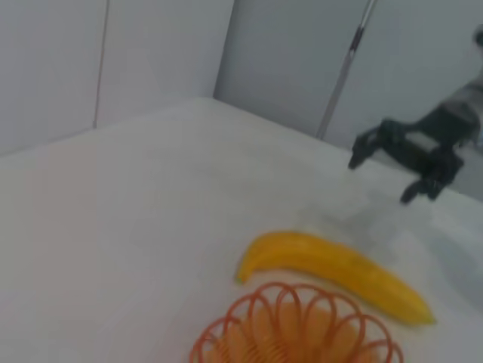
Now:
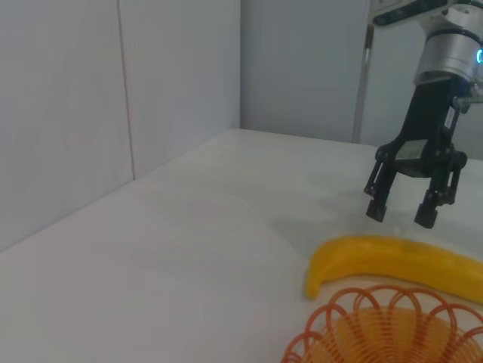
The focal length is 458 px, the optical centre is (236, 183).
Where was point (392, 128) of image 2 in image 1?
[357, 133]
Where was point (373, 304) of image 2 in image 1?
[295, 301]
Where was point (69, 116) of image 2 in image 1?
[39, 52]
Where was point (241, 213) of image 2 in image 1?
[194, 186]
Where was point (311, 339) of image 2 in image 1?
[230, 323]
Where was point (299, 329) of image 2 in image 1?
[222, 311]
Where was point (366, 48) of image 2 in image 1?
[351, 48]
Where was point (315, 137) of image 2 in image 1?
[284, 124]
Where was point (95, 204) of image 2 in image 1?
[49, 145]
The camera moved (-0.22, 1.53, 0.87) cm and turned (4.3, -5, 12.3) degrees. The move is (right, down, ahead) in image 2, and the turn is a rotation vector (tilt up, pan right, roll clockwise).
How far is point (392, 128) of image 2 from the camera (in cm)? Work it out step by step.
Same point in image 1: (357, 133)
Lens distortion: small
Corrected for the turn = (357, 133) rotated by (-4.3, 5, -12.3) degrees = (389, 137)
Parallax in y = 137 - 128 = 9 px, too small to triangulate
Depth by eye ≈ 88.6 cm
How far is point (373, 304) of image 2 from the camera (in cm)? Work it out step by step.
Same point in image 1: (295, 301)
Lens distortion: small
Corrected for the turn = (295, 301) rotated by (-4.3, 5, -12.3) degrees = (366, 320)
Parallax in y = 320 - 304 = 16 px
Pixels from centre = 320 - 183 = 137 px
Depth = (focal length × move down - pixels from centre × move ahead) / parallax = (458 × 1.53 - 137 × 0.87) / 16 = (700.74 - 119.19) / 16 = 581.55 / 16 = 36.3 cm
